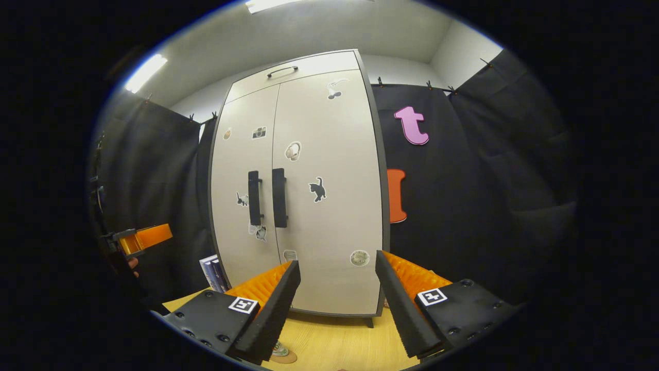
the point at 391,282 camera depth - 9.2 cm
depth of the point at 364,286 - 34.1 cm
Euclidean distance the point at 319,233 to the point at 273,120 - 34.6 cm
lens-to-point at 273,120 distance - 39.0 cm
